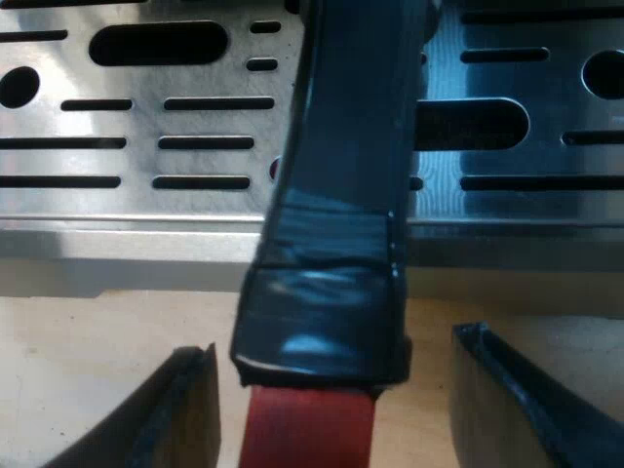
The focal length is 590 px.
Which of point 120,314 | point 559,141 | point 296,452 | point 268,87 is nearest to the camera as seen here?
point 296,452

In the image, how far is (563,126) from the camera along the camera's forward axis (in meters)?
0.201

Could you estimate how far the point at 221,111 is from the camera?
223 mm

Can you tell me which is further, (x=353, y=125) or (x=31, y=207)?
(x=31, y=207)

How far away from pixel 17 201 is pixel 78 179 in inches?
0.95

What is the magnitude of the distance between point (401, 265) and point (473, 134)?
0.434 feet

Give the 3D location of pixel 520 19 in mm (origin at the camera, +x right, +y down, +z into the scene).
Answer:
(71, -80, 214)

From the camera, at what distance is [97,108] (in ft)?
0.757

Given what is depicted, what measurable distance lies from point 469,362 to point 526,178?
0.360 feet

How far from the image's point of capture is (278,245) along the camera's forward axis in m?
0.093

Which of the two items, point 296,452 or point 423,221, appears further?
point 423,221

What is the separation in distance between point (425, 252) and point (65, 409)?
17.2 cm

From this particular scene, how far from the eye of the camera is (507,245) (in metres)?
0.195

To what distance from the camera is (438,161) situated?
0.670ft

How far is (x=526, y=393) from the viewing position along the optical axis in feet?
0.282

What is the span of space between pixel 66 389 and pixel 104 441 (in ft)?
0.663

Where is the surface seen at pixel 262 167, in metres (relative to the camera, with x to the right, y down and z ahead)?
(-0.021, -0.028, 0.215)

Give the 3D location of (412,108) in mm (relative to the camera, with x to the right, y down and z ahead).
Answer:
(15, -23, 100)

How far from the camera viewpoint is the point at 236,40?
23.0 cm

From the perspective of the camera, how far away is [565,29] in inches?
8.25

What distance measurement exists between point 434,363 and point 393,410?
25 mm

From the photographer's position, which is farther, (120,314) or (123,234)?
(120,314)

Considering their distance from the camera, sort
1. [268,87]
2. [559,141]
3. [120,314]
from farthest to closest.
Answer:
[120,314], [268,87], [559,141]
